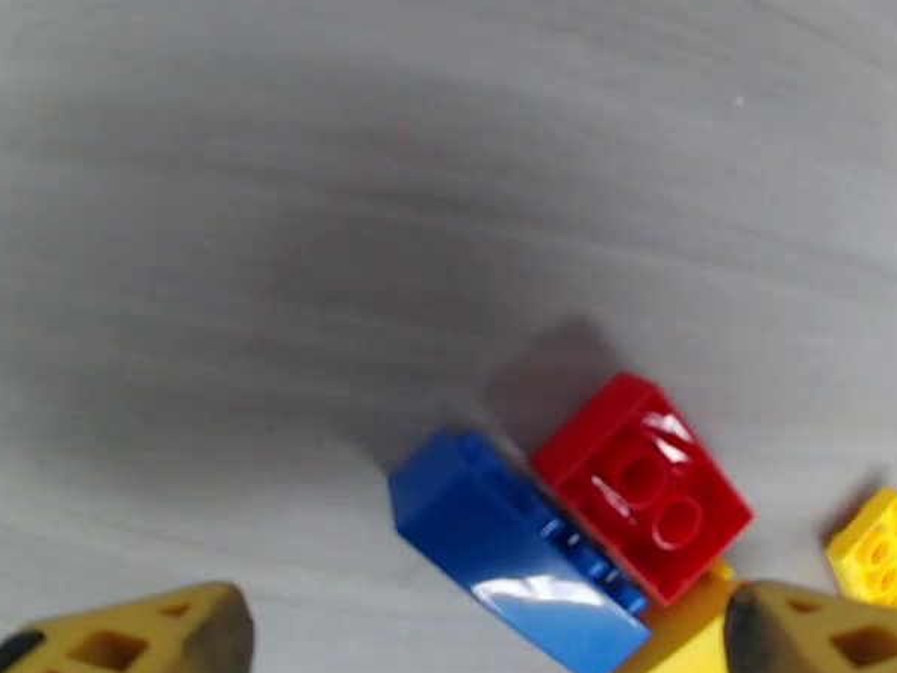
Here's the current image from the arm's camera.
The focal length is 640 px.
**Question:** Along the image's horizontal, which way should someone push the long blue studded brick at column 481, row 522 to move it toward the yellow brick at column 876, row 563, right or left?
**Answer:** right

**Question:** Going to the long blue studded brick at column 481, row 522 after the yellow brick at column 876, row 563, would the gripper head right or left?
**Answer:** left

